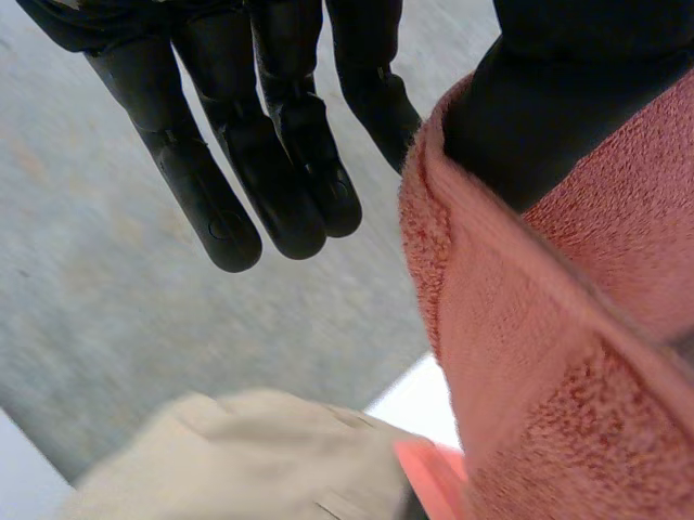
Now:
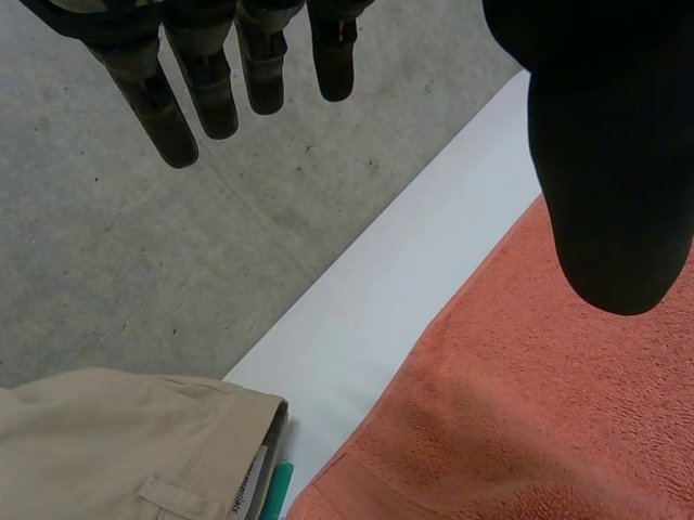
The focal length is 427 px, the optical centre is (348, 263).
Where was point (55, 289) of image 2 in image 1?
[230, 317]
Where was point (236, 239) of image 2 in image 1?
[380, 285]
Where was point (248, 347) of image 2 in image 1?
[383, 387]
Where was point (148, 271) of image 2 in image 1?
[302, 307]
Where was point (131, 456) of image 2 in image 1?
[306, 468]
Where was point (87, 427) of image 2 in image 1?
[272, 436]
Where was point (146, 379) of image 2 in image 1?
[313, 403]
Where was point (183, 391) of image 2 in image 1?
[343, 419]
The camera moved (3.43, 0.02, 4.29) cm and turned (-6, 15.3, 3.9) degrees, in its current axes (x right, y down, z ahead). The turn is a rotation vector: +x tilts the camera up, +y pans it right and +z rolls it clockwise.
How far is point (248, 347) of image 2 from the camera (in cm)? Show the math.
Same point in image 1: (383, 387)
Lens distortion: small
With the camera's turn undone = (383, 387) rotated by (6, -15.3, -3.9) degrees = (275, 342)
Parallax in x = 275 - 248 = 27 px
Pixels from centre = 275 - 348 = -73 px
Depth = (focal length * move right - pixels from centre * move ahead) / parallax = (427 * 3.43 - (-73) * 4.29) / 27 = (1464.61 - (-313.17)) / 27 = 1777.78 / 27 = 65.8 cm
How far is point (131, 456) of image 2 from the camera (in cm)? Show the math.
Same point in image 1: (306, 468)
Lens distortion: small
With the camera's turn undone = (306, 468) rotated by (6, -15.3, -3.9) degrees = (203, 432)
Parallax in x = 203 - 131 = 72 px
Pixels from centre = 203 - 348 = -145 px
Depth = (focal length * move right - pixels from centre * move ahead) / parallax = (427 * 3.43 - (-145) * 4.29) / 72 = (1464.61 - (-622.05)) / 72 = 2086.66 / 72 = 29.0 cm
